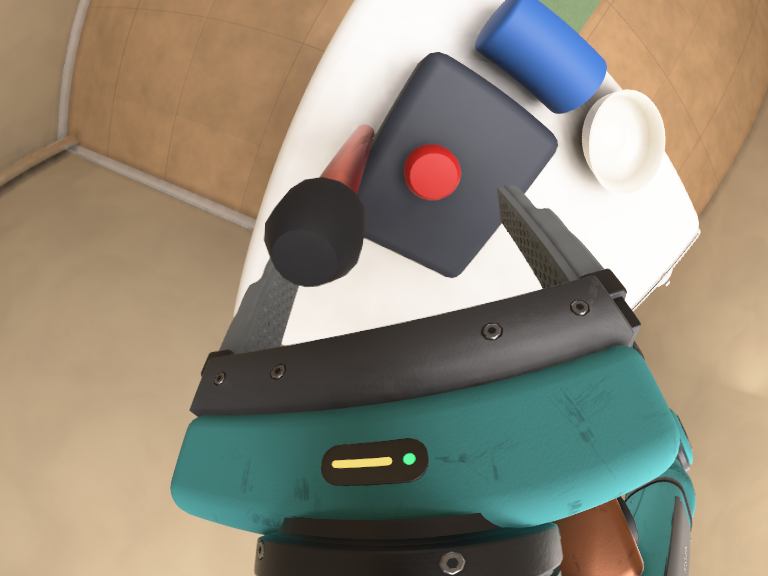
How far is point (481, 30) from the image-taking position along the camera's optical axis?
0.628 feet

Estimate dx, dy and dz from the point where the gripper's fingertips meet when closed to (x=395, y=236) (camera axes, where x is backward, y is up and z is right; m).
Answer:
(-0.117, 0.017, 0.006)

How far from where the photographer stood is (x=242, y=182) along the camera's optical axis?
1142mm

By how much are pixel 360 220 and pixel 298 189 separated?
0.018 meters

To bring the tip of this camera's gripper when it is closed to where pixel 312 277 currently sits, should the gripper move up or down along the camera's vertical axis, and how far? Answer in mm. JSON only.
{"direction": "down", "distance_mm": 27}

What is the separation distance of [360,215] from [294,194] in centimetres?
1.8

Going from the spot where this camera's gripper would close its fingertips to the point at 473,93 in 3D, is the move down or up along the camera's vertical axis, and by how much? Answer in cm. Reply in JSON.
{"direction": "up", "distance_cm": 11.8}

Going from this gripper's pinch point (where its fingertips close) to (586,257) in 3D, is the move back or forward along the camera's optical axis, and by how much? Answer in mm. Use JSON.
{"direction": "back", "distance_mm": 69}

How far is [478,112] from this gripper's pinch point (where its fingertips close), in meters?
0.134

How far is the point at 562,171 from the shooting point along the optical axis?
0.283 m

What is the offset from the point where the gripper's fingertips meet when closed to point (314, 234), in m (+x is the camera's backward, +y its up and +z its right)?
(0.087, -0.018, -0.020)

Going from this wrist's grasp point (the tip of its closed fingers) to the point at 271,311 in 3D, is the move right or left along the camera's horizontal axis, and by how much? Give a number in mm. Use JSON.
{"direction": "left", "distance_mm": 53}

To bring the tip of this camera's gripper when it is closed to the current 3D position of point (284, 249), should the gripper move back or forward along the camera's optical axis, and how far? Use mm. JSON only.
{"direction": "back", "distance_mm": 84}

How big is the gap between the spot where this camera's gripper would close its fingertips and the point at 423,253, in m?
0.132

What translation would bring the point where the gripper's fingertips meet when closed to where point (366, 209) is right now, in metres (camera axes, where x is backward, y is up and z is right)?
(-0.101, 0.038, -0.020)

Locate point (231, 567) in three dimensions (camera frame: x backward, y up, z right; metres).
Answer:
(-0.376, -0.597, -0.326)

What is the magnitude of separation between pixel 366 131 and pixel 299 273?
15.0cm

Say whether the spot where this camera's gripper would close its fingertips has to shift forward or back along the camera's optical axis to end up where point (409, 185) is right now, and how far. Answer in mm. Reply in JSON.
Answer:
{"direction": "forward", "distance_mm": 69}

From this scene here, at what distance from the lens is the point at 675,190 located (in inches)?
10.64

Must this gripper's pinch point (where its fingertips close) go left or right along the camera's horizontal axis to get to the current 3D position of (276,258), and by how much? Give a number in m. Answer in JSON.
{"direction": "left", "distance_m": 0.030}
